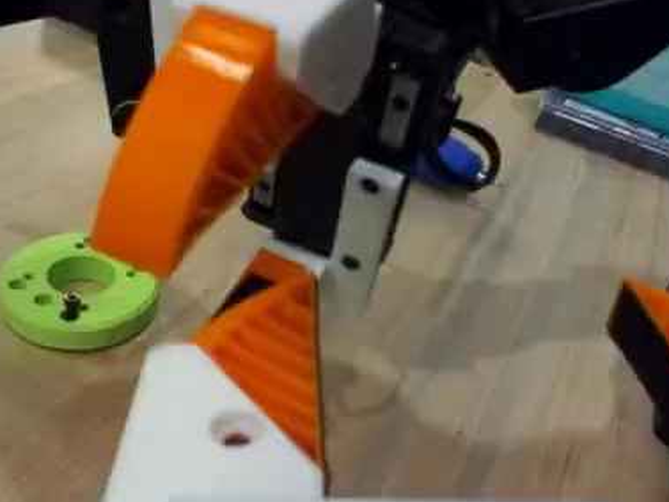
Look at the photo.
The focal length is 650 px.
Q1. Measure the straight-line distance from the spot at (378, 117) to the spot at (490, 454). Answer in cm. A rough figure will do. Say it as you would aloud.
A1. Twenty-three centimetres.

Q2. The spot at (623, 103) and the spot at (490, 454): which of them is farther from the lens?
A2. The spot at (623, 103).

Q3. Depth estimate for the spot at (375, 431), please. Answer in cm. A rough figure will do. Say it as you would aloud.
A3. Thirty-six centimetres.

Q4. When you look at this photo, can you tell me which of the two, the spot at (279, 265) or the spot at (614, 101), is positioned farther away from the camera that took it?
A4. The spot at (614, 101).

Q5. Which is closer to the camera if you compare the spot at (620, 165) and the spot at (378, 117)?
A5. The spot at (378, 117).

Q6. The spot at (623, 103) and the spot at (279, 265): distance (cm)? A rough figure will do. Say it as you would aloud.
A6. Sixty-six centimetres.

